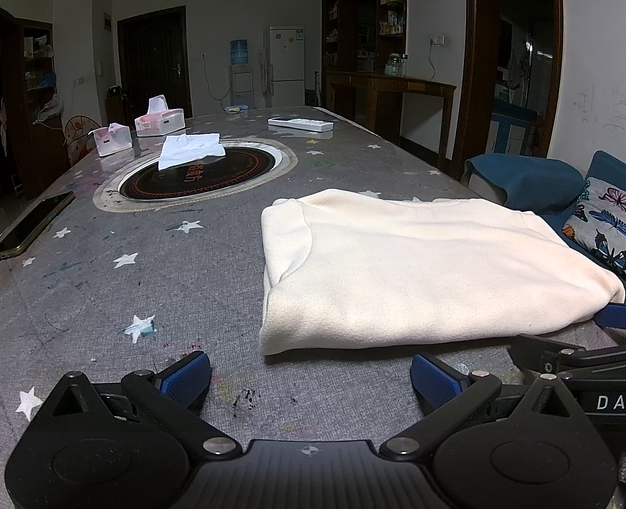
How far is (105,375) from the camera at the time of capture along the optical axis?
13.8 centimetres

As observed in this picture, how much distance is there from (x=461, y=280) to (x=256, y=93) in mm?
4844

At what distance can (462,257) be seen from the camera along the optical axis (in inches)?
7.70

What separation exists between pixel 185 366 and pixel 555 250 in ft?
0.867

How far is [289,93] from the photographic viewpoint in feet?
13.431

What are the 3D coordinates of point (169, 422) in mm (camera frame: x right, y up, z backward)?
(-36, -41, -64)

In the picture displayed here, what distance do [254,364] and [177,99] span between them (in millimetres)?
4931

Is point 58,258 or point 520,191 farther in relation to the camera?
point 520,191

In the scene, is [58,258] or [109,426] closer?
[109,426]

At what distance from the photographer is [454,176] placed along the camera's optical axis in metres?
2.317

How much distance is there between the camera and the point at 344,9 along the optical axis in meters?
3.342

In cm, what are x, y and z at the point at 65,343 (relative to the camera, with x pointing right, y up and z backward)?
(-16.3, -5.5, -15.3)

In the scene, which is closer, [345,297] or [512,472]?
[512,472]

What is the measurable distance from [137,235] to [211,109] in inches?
186.62

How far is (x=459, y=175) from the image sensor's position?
7.462 feet

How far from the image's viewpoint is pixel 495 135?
2.418 metres

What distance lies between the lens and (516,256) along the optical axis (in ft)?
0.657

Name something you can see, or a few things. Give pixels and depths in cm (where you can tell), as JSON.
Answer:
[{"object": "cream sweatshirt", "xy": [415, 274], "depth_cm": 17.3}, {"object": "phone", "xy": [35, 225]}, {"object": "remote", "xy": [301, 123], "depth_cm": 61.7}, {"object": "white tissue pack", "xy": [188, 150], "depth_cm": 50.9}, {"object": "round dark hotplate", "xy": [194, 174], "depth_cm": 41.6}, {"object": "grey star-patterned table", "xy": [141, 285], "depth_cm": 20.4}]
